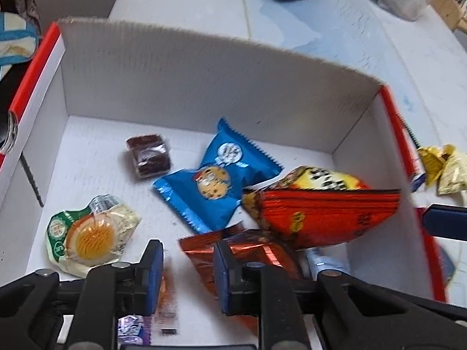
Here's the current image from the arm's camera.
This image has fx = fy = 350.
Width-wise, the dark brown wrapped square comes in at 31mm.
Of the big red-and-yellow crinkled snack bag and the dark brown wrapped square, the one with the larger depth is the dark brown wrapped square.
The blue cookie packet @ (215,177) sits 267mm from the camera.
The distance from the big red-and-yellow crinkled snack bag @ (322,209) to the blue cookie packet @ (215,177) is 86mm.
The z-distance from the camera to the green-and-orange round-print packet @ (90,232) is 222mm.
